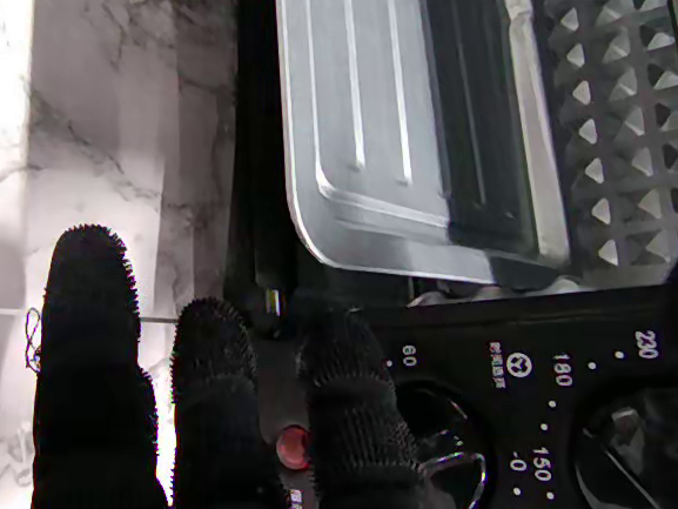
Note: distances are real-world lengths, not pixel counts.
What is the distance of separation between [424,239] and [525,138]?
0.088m

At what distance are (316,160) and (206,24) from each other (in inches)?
5.71

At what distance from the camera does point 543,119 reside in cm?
23.5

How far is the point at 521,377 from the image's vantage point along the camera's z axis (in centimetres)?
17.1

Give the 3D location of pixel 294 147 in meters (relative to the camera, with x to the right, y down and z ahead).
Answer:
(-0.009, -0.021, 0.124)

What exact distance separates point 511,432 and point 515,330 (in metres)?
0.025

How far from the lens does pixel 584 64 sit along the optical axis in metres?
0.351

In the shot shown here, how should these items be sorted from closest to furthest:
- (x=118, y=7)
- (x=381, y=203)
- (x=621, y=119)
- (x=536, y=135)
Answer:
(x=381, y=203), (x=118, y=7), (x=536, y=135), (x=621, y=119)

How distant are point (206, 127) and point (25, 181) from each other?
0.280 feet

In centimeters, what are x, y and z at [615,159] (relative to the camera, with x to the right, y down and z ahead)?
(13.6, -4.9, 34.2)

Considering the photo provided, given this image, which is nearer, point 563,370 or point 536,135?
point 563,370

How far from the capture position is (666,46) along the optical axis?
330 millimetres

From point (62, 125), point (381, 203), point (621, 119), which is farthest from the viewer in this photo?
point (621, 119)

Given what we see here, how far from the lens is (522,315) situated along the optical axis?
0.570 feet

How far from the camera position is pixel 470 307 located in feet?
0.595

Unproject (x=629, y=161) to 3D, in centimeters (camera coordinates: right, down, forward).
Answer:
(14.1, -4.7, 33.9)

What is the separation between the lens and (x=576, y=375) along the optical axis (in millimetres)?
165

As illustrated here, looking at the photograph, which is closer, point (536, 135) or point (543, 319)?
point (543, 319)

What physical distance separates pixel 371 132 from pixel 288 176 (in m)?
0.047

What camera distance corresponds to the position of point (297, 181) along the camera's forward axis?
12.3cm

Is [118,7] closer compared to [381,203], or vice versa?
[381,203]

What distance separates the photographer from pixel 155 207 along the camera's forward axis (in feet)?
0.703

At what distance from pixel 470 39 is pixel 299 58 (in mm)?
110
